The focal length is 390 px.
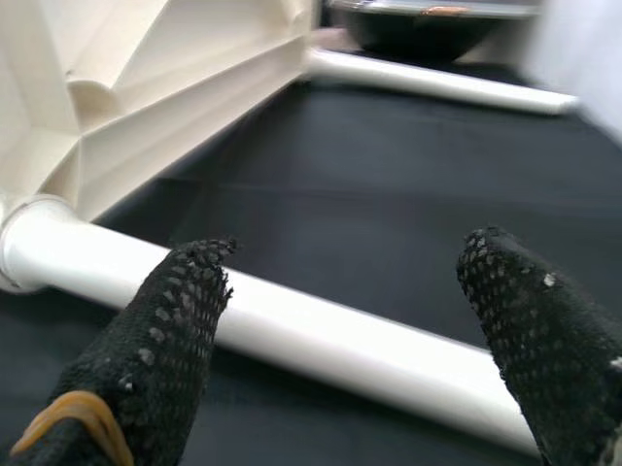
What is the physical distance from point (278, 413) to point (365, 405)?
40 millimetres

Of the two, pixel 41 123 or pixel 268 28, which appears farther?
pixel 268 28

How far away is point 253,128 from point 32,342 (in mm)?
309

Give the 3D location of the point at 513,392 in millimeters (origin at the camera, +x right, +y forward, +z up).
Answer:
(40, 77, -33)

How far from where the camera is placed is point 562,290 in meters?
0.070

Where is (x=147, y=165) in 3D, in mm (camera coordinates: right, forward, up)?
(-118, 282, 45)

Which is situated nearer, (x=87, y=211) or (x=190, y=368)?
(x=190, y=368)

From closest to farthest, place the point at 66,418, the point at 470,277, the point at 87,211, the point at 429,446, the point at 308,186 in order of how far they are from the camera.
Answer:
the point at 66,418 → the point at 470,277 → the point at 429,446 → the point at 87,211 → the point at 308,186

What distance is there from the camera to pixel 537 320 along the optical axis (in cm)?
7.1

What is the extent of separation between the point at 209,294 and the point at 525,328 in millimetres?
62

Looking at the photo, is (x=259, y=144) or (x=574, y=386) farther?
(x=259, y=144)

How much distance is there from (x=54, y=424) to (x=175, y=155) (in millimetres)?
284

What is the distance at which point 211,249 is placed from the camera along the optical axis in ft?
0.294

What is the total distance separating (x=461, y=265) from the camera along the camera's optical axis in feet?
0.315

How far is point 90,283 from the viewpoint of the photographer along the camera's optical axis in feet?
0.606

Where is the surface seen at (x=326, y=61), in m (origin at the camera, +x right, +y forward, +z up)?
(0.021, 0.526, 0.224)

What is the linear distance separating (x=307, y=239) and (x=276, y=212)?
1.68 inches

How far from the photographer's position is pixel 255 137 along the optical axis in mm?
426

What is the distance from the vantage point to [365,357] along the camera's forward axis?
0.549 feet

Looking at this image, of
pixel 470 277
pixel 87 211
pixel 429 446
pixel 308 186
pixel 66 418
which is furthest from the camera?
pixel 308 186

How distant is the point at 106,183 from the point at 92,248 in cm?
7.0

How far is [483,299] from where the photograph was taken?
0.086 meters

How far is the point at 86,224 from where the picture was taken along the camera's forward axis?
0.202 metres
